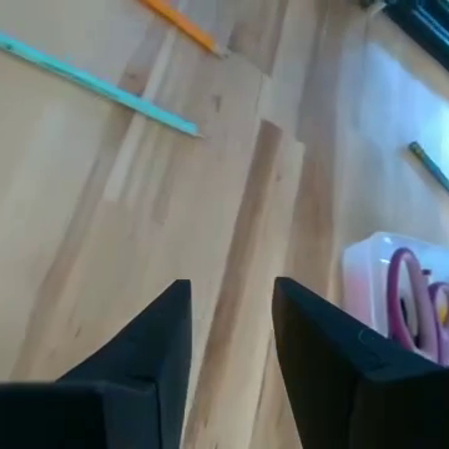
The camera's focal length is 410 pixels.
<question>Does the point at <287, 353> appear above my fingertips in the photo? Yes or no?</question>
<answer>no</answer>
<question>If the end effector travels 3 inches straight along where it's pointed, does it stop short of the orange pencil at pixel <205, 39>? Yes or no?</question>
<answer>yes</answer>
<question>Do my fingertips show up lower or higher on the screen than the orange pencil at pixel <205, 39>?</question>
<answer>lower</answer>
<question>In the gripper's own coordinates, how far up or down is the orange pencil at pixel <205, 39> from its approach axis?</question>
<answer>up by 3.1 inches</answer>
